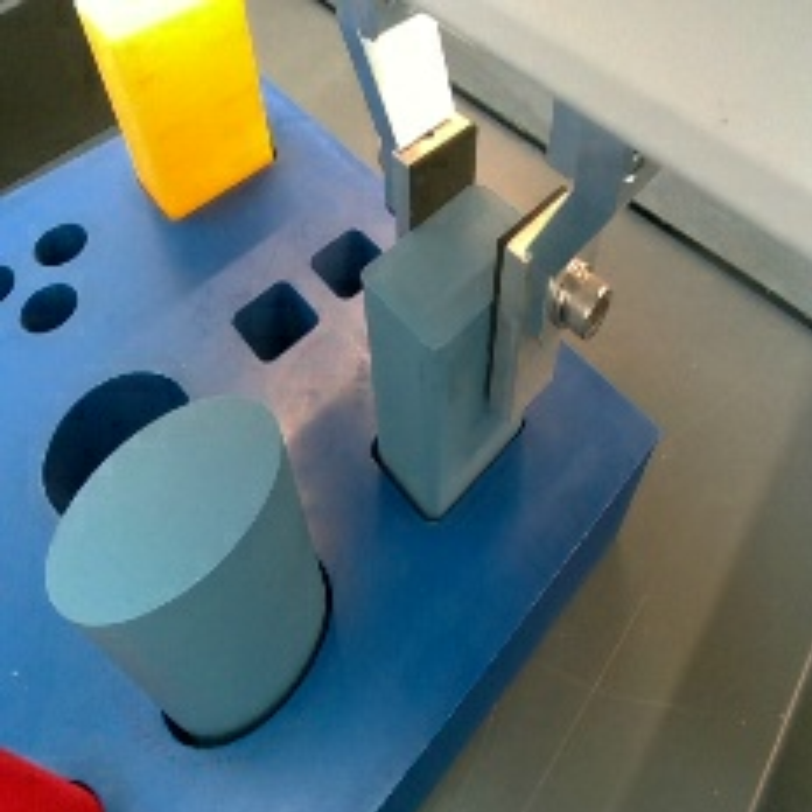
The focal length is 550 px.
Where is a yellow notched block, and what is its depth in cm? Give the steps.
Position in the image: (183, 75)
Edges: (115, 114), (253, 63)
Apparent size = √((253 − 115)² + (114 − 63)²) = 147 px
Physical size ≈ 5.0 cm
Distance from the camera = focal length × physical size ÷ apparent size = 550 × 5.0 ÷ 147 = 18.7 cm
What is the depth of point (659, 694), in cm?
18.2
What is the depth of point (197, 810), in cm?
12.1
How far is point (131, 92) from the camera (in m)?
0.180
